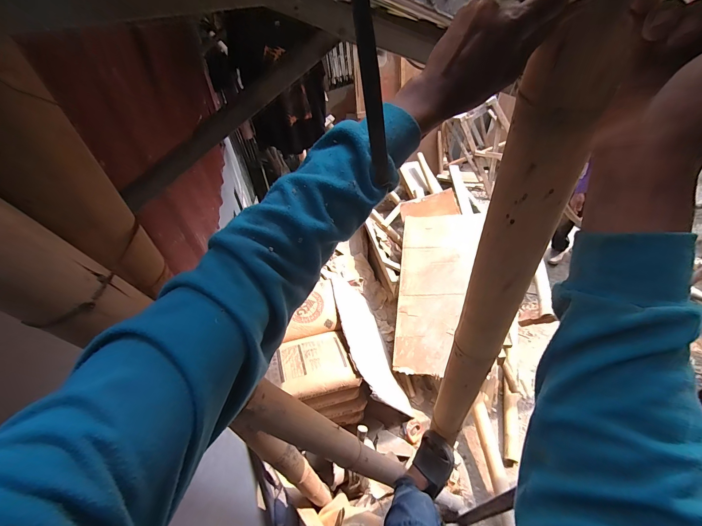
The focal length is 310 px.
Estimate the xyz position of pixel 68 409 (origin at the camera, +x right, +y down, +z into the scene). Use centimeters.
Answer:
(-13.8, 7.2, 15.3)

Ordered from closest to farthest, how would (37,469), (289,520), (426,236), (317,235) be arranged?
(37,469)
(317,235)
(289,520)
(426,236)

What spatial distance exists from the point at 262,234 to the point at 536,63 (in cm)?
30.9

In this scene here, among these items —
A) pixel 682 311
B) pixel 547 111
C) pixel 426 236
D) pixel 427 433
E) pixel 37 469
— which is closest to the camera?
pixel 37 469

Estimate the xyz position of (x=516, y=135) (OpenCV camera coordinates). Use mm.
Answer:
(191, -147, 360)

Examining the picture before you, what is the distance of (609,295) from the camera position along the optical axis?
0.196 m

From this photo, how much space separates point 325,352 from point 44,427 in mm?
1601

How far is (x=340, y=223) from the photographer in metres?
0.277

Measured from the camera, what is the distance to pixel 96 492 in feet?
0.466

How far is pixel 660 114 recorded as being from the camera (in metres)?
0.183

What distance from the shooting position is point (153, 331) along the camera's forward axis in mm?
189

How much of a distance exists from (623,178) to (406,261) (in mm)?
2134

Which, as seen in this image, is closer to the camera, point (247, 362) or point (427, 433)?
point (247, 362)

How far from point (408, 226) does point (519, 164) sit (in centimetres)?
207.9

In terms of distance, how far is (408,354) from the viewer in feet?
6.739

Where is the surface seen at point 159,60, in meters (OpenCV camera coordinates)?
(-0.732, -0.774, 1.194)

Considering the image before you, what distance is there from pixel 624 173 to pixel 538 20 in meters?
0.150

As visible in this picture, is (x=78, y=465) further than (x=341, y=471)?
No

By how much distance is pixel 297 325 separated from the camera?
5.917 ft

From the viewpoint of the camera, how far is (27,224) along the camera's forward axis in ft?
0.893

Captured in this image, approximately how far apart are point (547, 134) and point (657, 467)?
0.966 ft

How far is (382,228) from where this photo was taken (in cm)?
275.4

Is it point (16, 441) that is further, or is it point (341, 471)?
point (341, 471)
